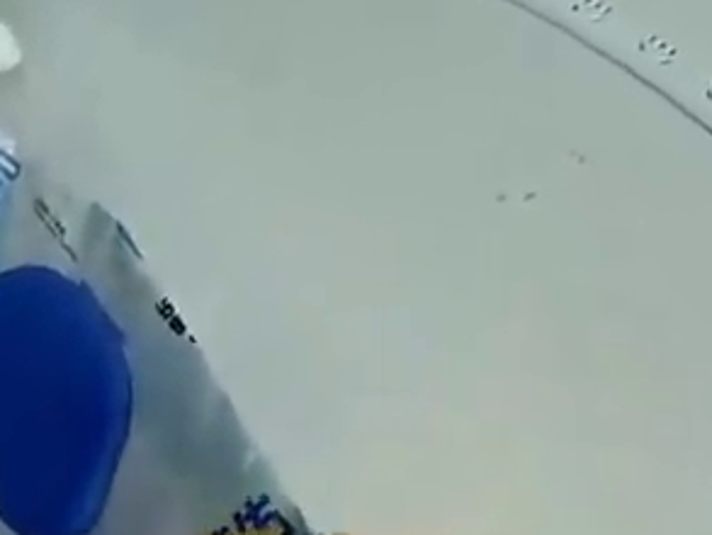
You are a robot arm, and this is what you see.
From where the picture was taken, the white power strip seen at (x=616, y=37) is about 22.4 centimeters away.
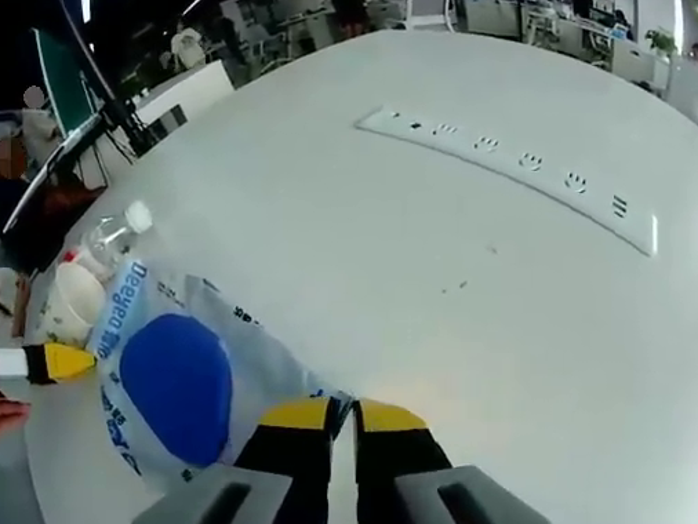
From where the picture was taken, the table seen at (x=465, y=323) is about 13.6 centimeters away.
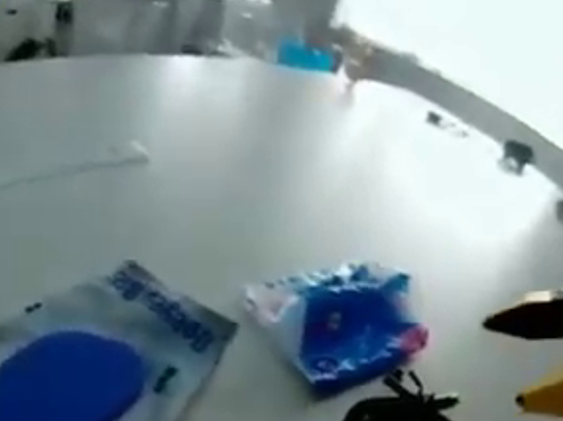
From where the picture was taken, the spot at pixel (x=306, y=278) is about 35.9 centimeters away.
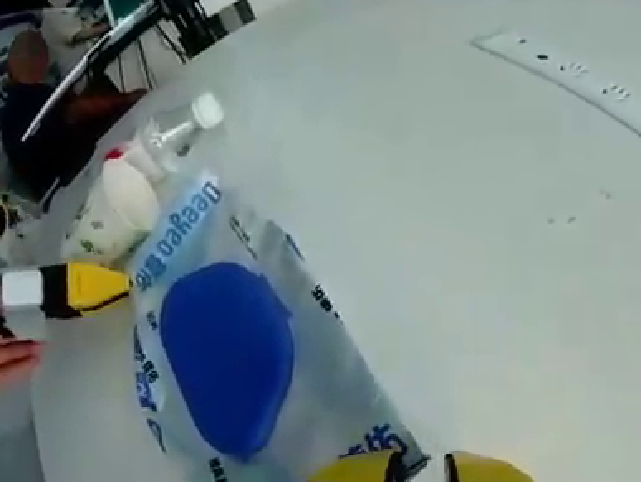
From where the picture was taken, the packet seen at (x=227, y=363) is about 15.9 centimeters away.
